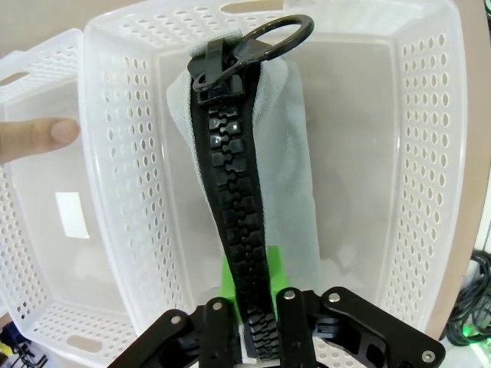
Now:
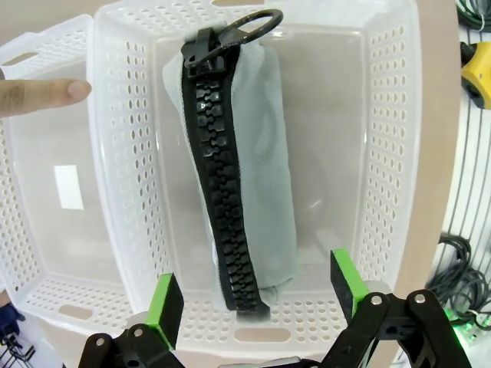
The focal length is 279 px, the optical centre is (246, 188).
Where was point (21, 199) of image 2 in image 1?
[23, 225]
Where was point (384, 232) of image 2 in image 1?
[418, 267]
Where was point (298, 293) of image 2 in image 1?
hidden
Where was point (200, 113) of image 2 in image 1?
[215, 148]
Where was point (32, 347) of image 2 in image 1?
[44, 356]
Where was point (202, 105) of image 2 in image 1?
[217, 139]
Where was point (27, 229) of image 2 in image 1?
[31, 256]
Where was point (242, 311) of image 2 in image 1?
[265, 359]
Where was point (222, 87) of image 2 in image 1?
[242, 115]
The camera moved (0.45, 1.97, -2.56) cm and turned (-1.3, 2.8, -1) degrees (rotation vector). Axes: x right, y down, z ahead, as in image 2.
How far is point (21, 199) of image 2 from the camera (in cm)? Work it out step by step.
Match in image 1: (23, 225)
Lens distortion: too large to triangulate
Depth by eye ≈ 27.5 cm
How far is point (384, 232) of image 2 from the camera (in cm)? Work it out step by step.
Match in image 1: (418, 267)
Lens distortion: too large to triangulate
Depth by eye ≈ 20.1 cm
